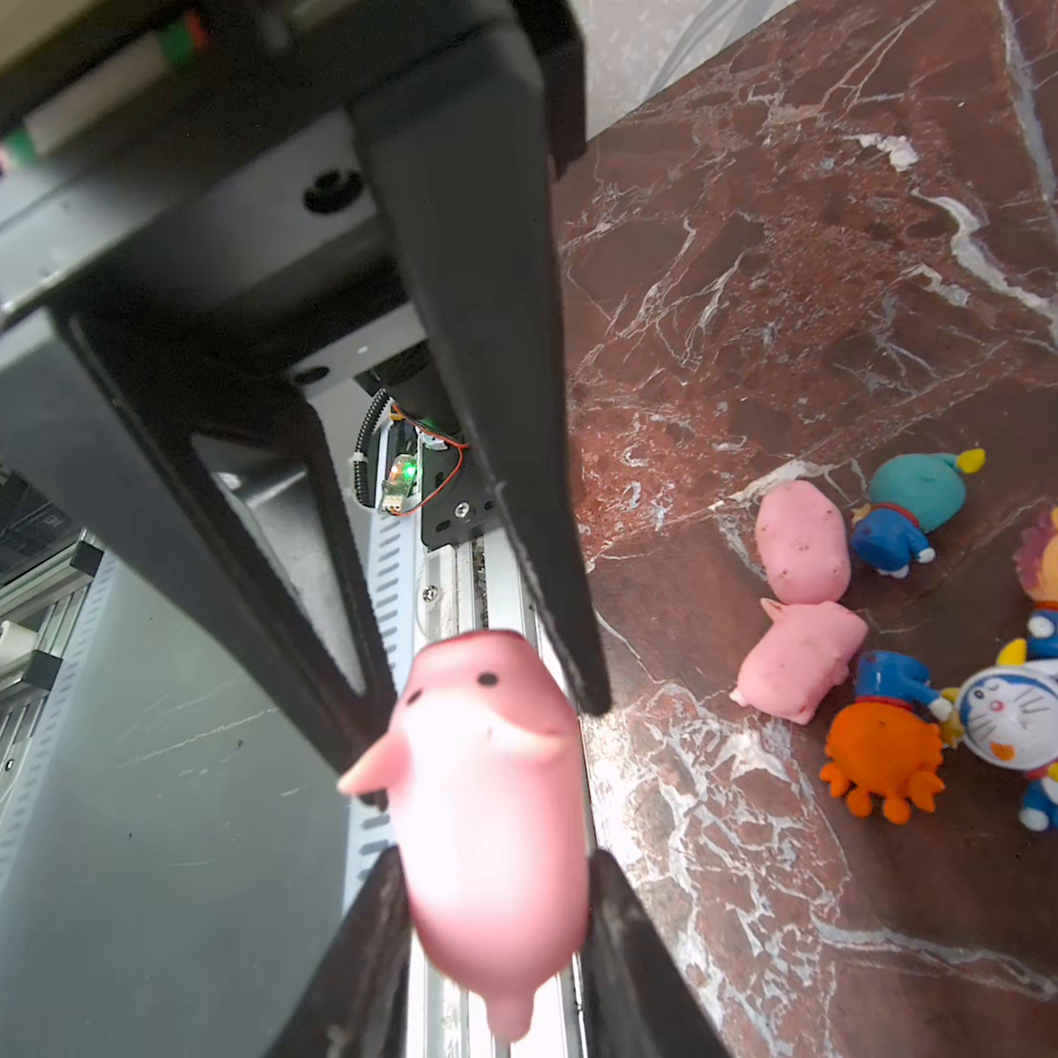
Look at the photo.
To reach the orange figurine near [883, 743] starting at the round pink plastic pig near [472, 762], which would be the wrong way to move in the image, left or right?
Answer:
left
If the round pink plastic pig were pushed toward the left edge of the photo, would it get horizontally farther from the teal figurine near [919, 494]?
Answer:
yes
Pulled directly away from the camera, would the orange figurine near [883, 743] lead the way ahead of the round pink plastic pig?
Answer:
yes
Would the round pink plastic pig need a longer hook than the orange figurine near [883, 743] to pull it in to the camera?
Answer:
no
Nudging the teal figurine near [919, 494] so it sits further from the image's vertical centre line means moving it which way, right or left?
Answer:
right
